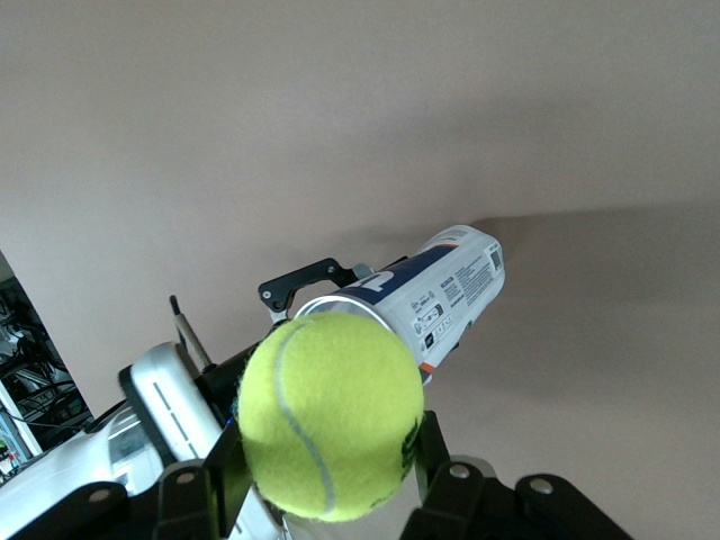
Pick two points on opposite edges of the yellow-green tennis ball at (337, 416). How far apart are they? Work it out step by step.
Physical span ≈ 5.2 cm
Edge pixels: (239, 416), (422, 416)
Apparent span = 422 - 239 = 183 px
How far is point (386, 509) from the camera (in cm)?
58.9
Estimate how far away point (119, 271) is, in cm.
74.4
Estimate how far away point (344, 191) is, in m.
0.429
